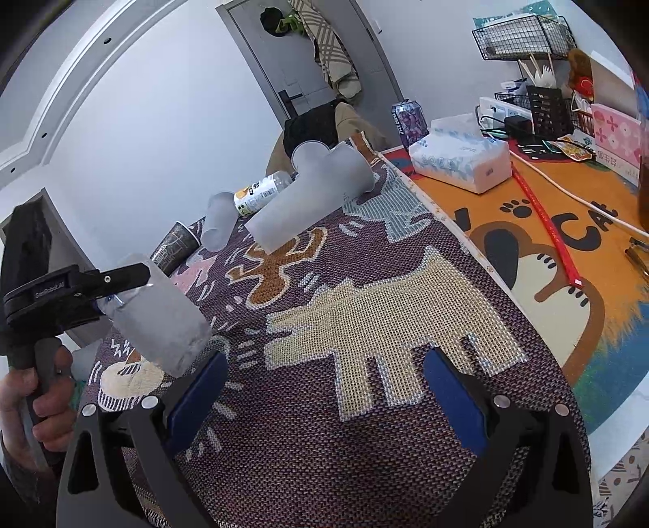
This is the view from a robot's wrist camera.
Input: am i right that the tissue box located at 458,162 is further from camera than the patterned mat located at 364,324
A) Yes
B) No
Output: A) Yes
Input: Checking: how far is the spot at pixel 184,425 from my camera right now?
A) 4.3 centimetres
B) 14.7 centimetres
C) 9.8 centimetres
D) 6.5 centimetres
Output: D) 6.5 centimetres
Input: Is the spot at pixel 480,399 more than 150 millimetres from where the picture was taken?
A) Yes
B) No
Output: B) No
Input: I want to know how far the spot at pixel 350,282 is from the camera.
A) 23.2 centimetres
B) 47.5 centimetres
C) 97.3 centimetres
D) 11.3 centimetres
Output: A) 23.2 centimetres
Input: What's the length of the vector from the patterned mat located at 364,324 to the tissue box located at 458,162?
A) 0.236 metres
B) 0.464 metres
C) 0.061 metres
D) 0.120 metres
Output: A) 0.236 metres
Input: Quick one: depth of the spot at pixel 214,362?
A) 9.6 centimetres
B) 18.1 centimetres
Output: A) 9.6 centimetres
